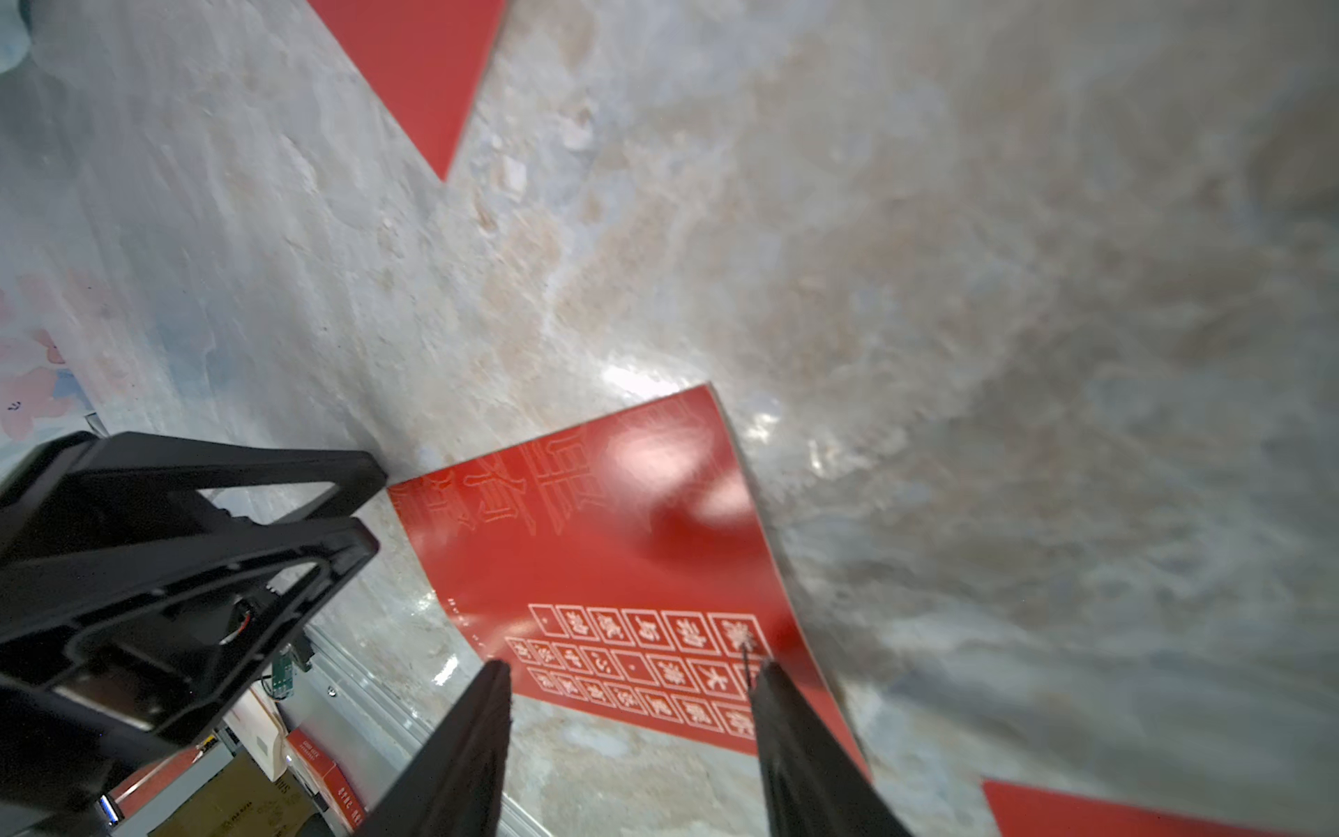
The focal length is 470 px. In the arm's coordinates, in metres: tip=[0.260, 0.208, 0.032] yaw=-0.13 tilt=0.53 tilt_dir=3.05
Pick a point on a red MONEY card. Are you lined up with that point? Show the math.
Red MONEY card: at (588, 542)
Going straight down, the gripper lands at: (687, 611)
Offset right in the image: about -0.028 m
Offset up in the image: about 0.007 m
Image right, in the arm's axes = (cos(yaw), sin(yaw)) = (cos(-0.13), sin(-0.13)) = (0.992, -0.130)
Image up, in the arm's axes = (-sin(yaw), cos(yaw)) = (0.130, 0.992)
Move = offset right * image right + offset up * image up = -0.028 * (0.992, -0.130) + 0.007 * (0.130, 0.992) = (-0.027, 0.011) m
New position = tip + move = (0.260, 0.208) + (-0.027, 0.011) = (0.233, 0.219) m
Distance to move = sqrt((-0.027)^2 + 0.011^2) = 0.029 m
Lined up (within 0.02 m)? 0.029 >= 0.02, so no
